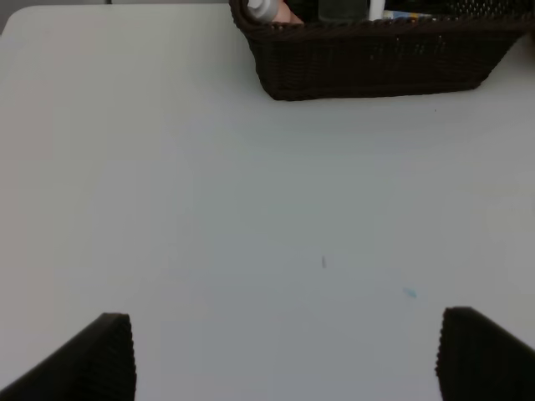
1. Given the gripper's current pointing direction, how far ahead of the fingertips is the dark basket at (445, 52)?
367 mm.
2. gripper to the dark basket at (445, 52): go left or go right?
Right.
